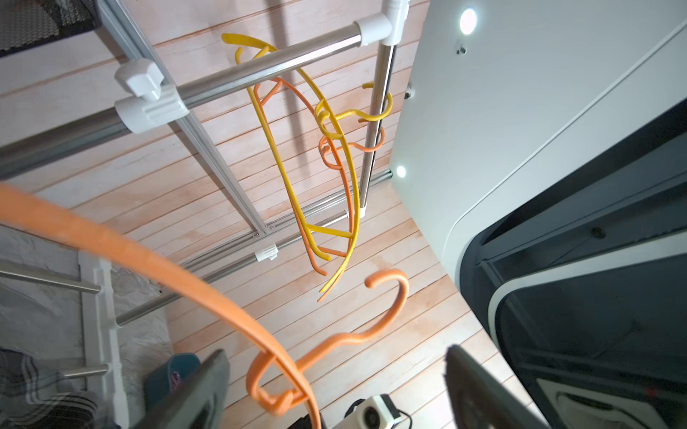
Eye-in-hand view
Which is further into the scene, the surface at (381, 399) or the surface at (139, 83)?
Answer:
the surface at (381, 399)
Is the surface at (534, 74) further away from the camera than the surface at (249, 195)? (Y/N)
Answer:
Y
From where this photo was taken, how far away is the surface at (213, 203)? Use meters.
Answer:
~0.657 m
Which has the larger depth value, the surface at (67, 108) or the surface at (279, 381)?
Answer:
the surface at (279, 381)
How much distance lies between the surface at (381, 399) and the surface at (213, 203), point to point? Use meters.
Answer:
~0.597 m
